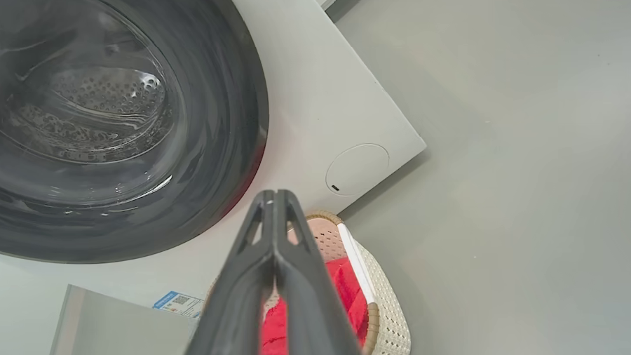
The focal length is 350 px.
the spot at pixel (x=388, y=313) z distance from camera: 41.4 centimetres
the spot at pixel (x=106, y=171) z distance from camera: 46.9 centimetres
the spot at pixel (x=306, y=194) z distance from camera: 57.7 centimetres
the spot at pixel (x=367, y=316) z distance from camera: 46.1 centimetres
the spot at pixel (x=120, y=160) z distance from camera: 46.8 centimetres
